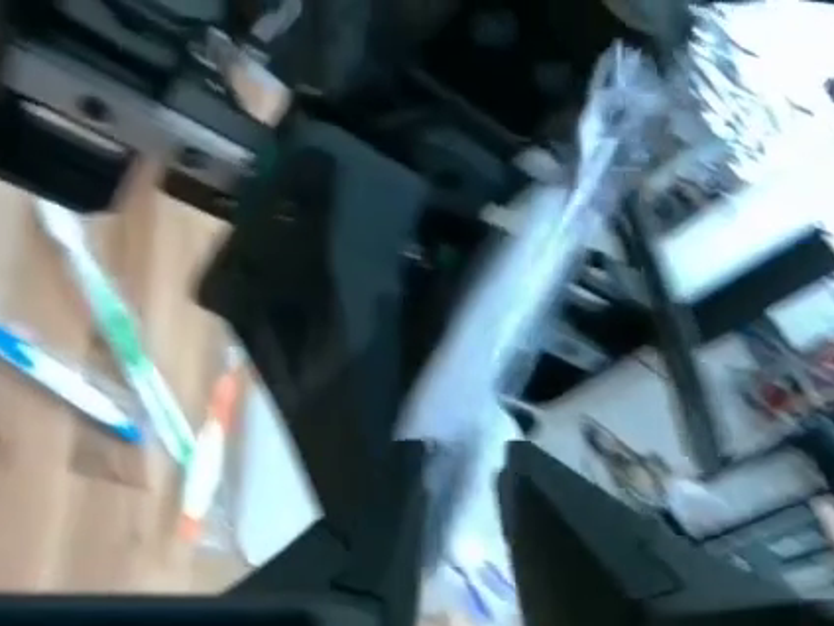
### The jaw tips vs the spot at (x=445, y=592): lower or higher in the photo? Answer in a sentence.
In the photo, the jaw tips appear higher than the spot at (x=445, y=592).

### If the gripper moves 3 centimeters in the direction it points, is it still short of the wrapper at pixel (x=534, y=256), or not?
no

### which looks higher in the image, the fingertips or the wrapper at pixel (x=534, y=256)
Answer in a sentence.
In the image, the wrapper at pixel (x=534, y=256) appears higher than the fingertips.

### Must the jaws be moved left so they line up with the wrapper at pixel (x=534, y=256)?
no

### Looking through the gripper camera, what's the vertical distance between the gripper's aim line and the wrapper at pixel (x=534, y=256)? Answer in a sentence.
The wrapper at pixel (x=534, y=256) is 3.2 centimeters up.

